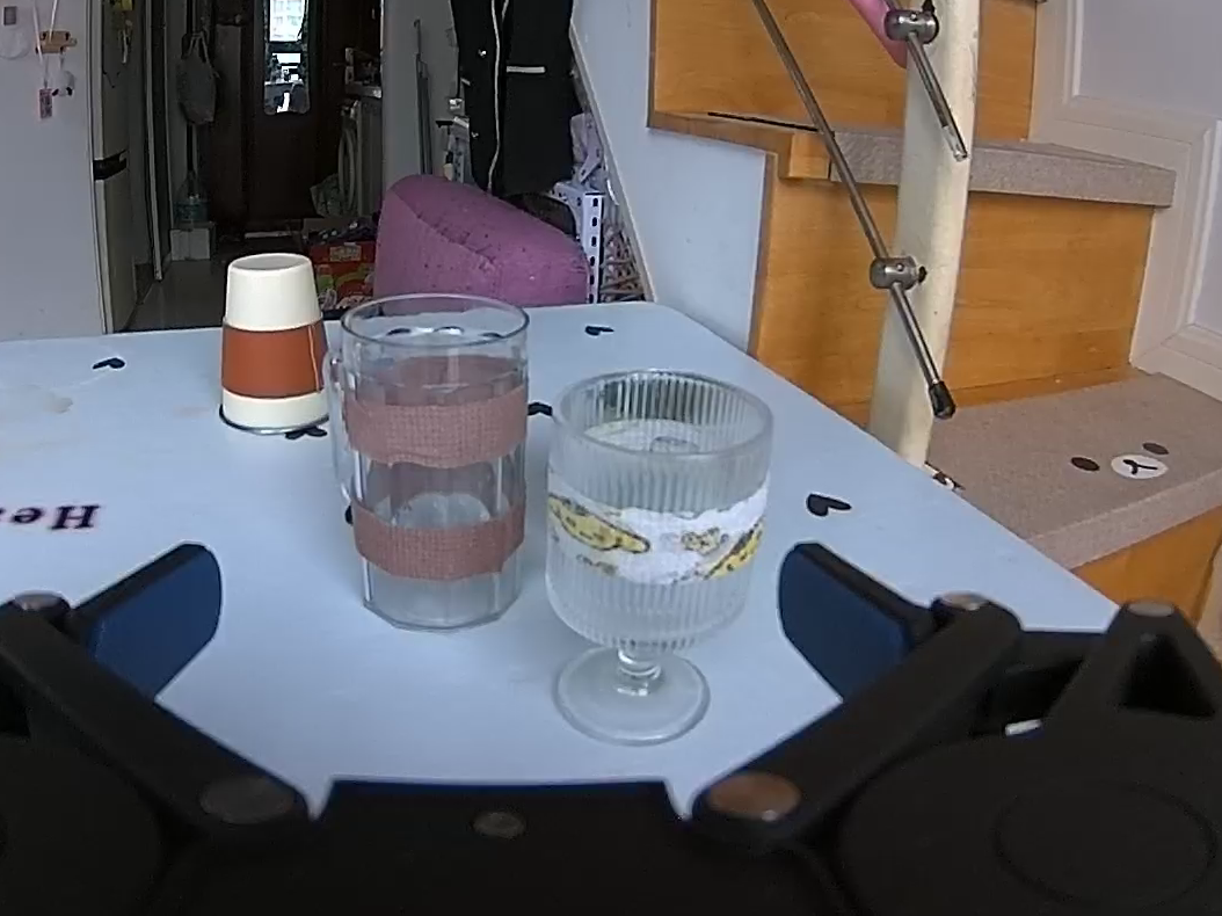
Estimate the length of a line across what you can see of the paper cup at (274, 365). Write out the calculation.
Physical size: about 11.3 cm
Opposite edges: (274, 254), (274, 431)
Size in pixels = 431 - 254 = 177 px
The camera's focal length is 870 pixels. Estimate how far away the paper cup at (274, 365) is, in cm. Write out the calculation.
Distance from the camera = focal length * physical size / size in pixels = 870 * 11.3 / 177 = 55.5 cm
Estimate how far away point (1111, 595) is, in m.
0.585
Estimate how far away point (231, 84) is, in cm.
436.1
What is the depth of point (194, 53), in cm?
407.7
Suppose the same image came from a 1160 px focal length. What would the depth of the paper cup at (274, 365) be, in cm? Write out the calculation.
Distance from the camera = focal length * physical size / size in pixels = 1160 * 11.3 / 177 = 74.1 cm
